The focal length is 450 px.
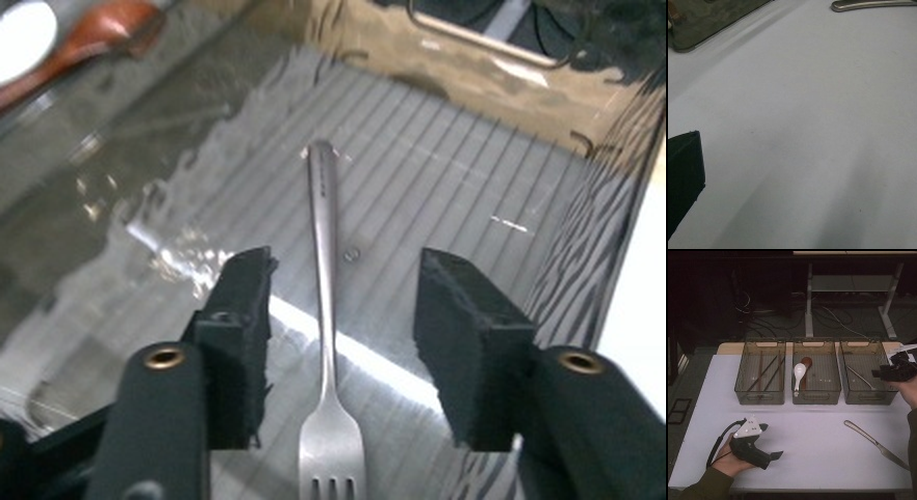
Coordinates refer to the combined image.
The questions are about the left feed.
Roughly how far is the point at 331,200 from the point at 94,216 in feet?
0.351

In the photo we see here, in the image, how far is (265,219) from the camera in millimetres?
210

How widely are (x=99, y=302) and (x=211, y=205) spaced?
66 mm

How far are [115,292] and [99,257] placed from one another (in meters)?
0.019

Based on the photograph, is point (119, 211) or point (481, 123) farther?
point (481, 123)

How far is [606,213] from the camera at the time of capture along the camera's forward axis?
15.6cm

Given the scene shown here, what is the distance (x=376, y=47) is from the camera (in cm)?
26.0

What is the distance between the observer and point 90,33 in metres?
0.256

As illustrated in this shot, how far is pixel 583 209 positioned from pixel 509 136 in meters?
0.068

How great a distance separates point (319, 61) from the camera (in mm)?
257

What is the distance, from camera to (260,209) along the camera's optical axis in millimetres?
213

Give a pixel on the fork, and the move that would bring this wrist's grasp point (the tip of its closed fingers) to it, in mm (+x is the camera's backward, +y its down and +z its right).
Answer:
(325, 345), offset (-71, 32, -4)

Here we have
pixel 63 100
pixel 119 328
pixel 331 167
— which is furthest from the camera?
pixel 63 100

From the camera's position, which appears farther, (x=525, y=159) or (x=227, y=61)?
(x=525, y=159)

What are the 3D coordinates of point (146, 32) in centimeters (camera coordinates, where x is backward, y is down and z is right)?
(-26.9, -13.4, -11.5)

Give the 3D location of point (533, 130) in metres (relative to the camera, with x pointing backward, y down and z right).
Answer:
(-0.247, -0.063, 0.106)

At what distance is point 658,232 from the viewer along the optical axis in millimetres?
220

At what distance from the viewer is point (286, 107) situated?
24.3cm
